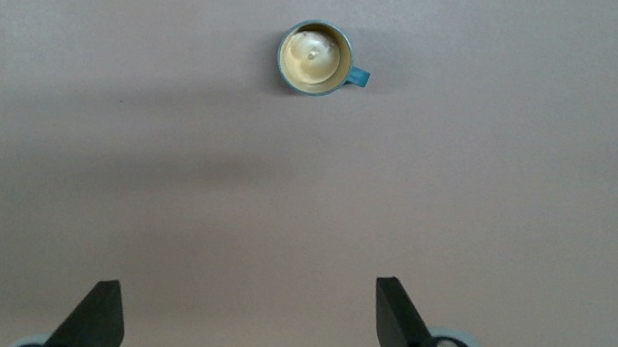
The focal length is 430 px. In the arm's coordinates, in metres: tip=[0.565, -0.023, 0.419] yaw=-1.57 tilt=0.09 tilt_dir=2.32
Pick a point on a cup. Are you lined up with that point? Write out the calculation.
Cup: pixel (315, 56)
Where the gripper would land: (290, 116)
Gap right in the picture ~ 0.032 m
Gap up in the picture ~ 0.078 m
Picture right, in the arm's axes = (cos(yaw), sin(yaw)) = (cos(-1.57), sin(-1.57)) = (0.001, -1.000)
Picture up, in the arm's axes = (-sin(yaw), cos(yaw)) = (1.000, 0.001)
Move = gap right * picture right + gap up * picture up = 0.032 * (0.001, -1.000) + 0.078 * (1.000, 0.001) = (0.078, -0.032) m
Target = tip + move = (0.565, -0.023) + (0.078, -0.032) = (0.643, -0.055) m
Distance to move = sqrt(0.078**2 + (-0.032)**2) = 0.084 m
Lined up (within 0.02 m)? 0.084 >= 0.02, so no
